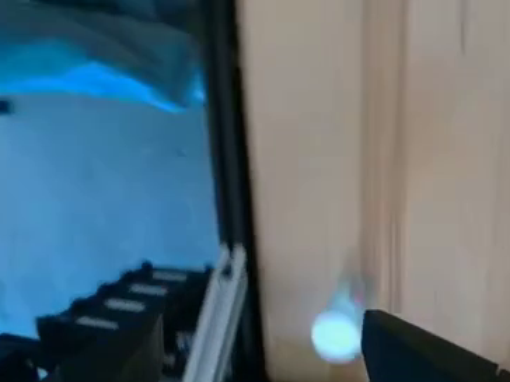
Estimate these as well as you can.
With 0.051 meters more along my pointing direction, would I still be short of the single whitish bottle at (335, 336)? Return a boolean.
True
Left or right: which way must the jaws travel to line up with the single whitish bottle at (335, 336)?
Right.
